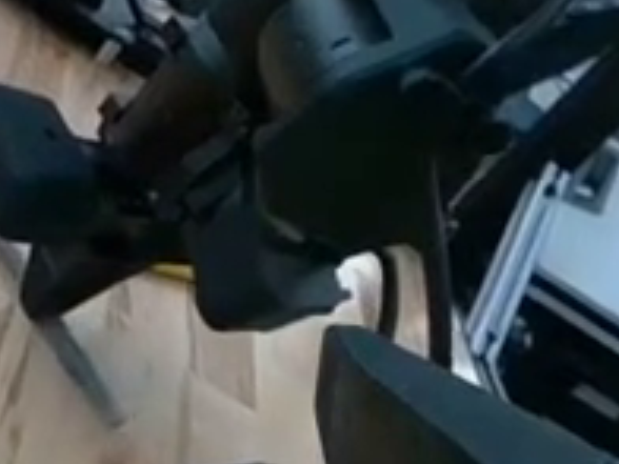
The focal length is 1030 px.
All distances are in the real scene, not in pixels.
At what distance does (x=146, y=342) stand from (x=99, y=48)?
0.978 ft

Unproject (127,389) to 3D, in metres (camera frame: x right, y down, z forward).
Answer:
(-0.081, 0.071, 0.456)

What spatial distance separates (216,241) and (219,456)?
5.09 inches

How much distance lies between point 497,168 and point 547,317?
0.133 metres

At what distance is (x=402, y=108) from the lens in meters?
0.309

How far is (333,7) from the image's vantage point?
322 mm

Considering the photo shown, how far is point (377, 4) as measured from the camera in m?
0.320

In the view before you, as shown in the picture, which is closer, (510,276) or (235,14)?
(235,14)

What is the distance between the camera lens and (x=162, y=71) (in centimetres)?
38.8

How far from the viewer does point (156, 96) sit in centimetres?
38.6

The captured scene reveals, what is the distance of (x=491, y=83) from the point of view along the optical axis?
314 mm

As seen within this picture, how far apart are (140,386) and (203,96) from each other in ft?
0.504

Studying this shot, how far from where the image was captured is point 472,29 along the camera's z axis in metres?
0.310

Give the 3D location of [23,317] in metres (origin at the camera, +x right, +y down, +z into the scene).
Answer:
(-0.126, 0.038, 0.442)

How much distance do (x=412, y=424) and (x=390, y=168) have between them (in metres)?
0.238

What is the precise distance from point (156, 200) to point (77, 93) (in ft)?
0.941

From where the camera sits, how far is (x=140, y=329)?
499mm

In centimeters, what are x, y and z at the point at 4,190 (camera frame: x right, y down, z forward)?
(-10.2, -1.4, 33.5)

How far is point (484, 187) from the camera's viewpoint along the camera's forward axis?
81.7 cm
